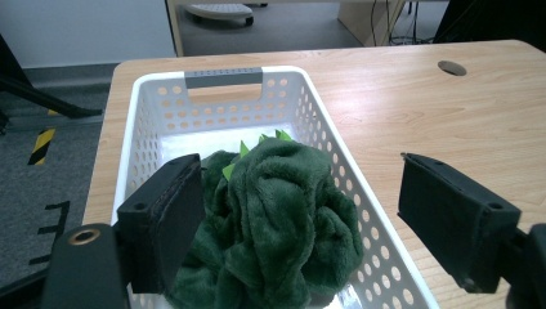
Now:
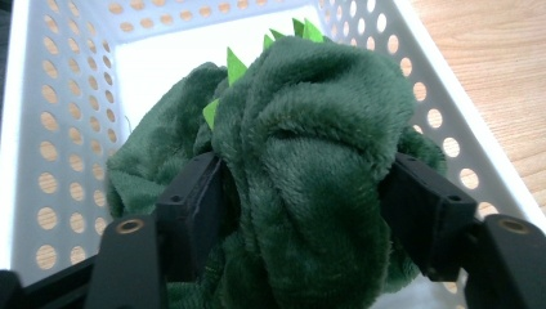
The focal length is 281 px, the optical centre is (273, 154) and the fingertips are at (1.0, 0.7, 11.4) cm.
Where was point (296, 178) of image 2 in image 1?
[270, 193]
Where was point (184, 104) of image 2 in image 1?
[209, 170]
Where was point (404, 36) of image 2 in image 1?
[333, 142]
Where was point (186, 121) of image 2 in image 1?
[209, 180]
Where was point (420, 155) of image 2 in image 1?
[341, 203]
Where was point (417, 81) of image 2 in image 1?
[340, 165]
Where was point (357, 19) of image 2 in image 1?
[313, 133]
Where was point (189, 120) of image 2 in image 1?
[211, 179]
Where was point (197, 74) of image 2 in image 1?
[217, 154]
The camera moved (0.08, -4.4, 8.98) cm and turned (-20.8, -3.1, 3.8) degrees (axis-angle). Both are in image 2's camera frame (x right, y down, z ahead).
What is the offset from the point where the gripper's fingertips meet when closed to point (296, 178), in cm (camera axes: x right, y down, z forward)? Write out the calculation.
Match in image 1: (270, 193)
Lens distortion: small
Without the rotation = (270, 193) rotated by (20.8, 3.1, -3.8) degrees = (285, 89)
Parallax in y = 89 - 178 = -89 px
Pixels from centre = 89 - 154 = -65 px
Depth = (focal length * move down - pixels from centre * move ahead) / parallax = (281 * (-4.4) - (-65) * 8.98) / (-89) = (-1236.4 - (-583.7)) / (-89) = -652.7 / (-89) = 7.3 cm
Right of the camera = (x - centre x) * depth / focal length = (296 - 273) * 7.3 / 281 = 0.6 cm
Down from the camera = (y - centre y) * depth / focal length = (178 - 154) * 7.3 / 281 = 0.6 cm
Offset = (right, down, depth) - fingertips = (0.6, 0.6, 7.3) - (1.0, 0.7, 11.4) = (-0.4, -0.1, -4.1) cm
If I closed now, would that point be between the fingertips? maybe
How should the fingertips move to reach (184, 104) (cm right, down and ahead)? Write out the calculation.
Match in image 1: (209, 170)
Lens distortion: small
Without the rotation = (209, 170) rotated by (20.8, 3.1, -3.8) degrees = (220, 70)
Parallax in x = 220 - 184 = 36 px
Pixels from centre = 220 - 273 = -53 px
Depth = (focal length * move right - pixels from centre * move ahead) / parallax = (281 * 0.08 - (-53) * 8.98) / 36 = (22.48 - (-475.94)) / 36 = 498.42 / 36 = 13.8 cm
Right of the camera = (x - centre x) * depth / focal length = (184 - 273) * 13.8 / 281 = -4.4 cm
Down from the camera = (y - centre y) * depth / focal length = (104 - 154) * 13.8 / 281 = -2.5 cm
Offset = (right, down, depth) - fingertips = (-4.4, -2.5, 13.8) - (1.0, 0.7, 11.4) = (-5.4, -3.2, 2.4) cm
If I closed now, would that point be between the fingertips? no
